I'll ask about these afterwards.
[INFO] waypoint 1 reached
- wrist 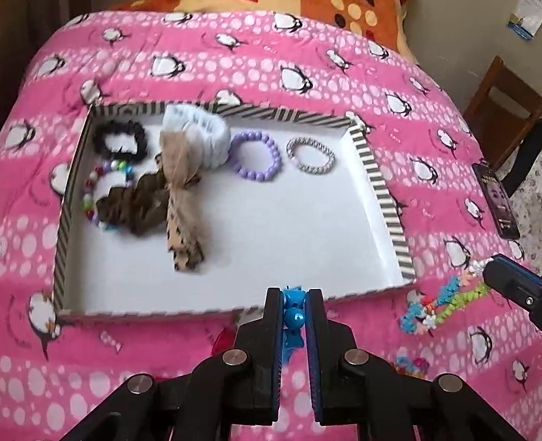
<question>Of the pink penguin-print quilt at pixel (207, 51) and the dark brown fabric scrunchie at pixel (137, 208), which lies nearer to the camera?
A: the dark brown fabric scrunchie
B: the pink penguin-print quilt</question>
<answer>A</answer>
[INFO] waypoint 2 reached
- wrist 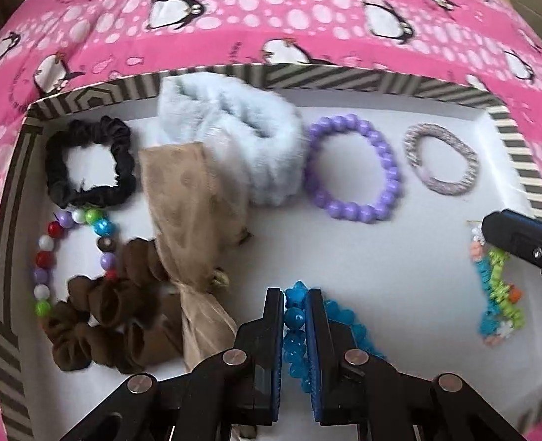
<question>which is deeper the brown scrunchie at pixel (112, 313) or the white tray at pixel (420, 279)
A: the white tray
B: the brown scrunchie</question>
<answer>A</answer>
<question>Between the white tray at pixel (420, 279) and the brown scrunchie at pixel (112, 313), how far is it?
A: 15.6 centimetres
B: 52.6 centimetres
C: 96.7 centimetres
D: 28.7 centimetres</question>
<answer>A</answer>
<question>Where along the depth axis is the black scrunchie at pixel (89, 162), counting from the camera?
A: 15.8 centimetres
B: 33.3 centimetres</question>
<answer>A</answer>
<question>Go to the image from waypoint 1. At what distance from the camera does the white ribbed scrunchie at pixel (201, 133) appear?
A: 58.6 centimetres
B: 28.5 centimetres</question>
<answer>B</answer>
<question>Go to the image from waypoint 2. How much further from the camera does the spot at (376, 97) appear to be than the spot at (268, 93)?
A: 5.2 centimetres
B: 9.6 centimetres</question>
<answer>A</answer>
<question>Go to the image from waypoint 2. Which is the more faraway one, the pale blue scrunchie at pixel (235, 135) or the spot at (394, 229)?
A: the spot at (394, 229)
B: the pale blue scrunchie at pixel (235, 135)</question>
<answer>A</answer>
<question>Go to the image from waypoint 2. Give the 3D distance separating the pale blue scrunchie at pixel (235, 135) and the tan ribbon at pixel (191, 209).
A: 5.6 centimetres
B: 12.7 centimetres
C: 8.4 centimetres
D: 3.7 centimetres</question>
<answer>D</answer>
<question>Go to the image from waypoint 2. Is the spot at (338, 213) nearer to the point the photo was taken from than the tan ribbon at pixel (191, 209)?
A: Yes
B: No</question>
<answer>B</answer>
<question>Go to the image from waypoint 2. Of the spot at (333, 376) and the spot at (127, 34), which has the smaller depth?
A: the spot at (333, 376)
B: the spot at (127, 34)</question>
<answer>A</answer>
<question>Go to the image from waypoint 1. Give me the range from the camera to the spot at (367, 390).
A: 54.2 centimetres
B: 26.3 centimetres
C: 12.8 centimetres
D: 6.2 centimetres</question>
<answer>D</answer>
